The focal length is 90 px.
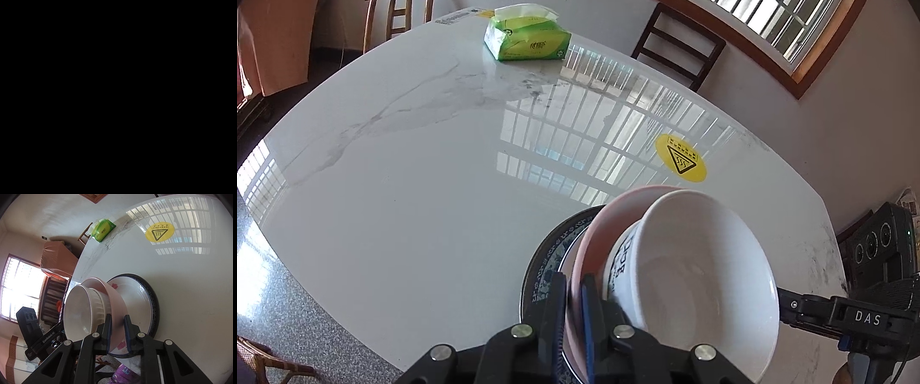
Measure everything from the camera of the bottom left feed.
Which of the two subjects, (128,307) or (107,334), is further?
(128,307)

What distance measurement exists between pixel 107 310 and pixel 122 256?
0.22 metres

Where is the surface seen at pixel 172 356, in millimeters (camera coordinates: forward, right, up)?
(46, 43, -50)

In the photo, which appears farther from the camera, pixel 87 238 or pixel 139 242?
pixel 87 238

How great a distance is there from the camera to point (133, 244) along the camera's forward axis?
27.1 centimetres

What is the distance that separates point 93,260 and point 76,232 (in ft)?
5.18

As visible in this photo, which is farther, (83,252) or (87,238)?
(87,238)

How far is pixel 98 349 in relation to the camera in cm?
6.3

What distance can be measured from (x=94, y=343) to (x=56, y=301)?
2.98 m

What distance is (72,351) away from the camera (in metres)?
0.06

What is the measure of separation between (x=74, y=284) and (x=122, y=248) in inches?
15.46

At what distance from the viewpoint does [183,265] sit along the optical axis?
149 millimetres

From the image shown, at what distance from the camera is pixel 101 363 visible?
2.720 ft

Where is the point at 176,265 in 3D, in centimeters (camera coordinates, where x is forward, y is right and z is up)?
(16.2, 12.7, 5.2)

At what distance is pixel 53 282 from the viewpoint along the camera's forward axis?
235.7cm

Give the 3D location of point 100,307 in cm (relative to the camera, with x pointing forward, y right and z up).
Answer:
(12.1, -2.1, -2.5)

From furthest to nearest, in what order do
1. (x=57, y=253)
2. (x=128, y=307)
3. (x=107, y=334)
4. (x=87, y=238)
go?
(x=57, y=253) > (x=87, y=238) > (x=128, y=307) > (x=107, y=334)

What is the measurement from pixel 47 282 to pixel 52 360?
2.98 metres

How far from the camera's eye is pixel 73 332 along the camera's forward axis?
159 millimetres

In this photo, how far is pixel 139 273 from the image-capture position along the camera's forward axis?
22.5cm

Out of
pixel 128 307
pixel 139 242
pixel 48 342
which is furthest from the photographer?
pixel 139 242

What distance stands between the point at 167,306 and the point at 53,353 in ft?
0.60

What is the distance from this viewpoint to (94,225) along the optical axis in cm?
40.2
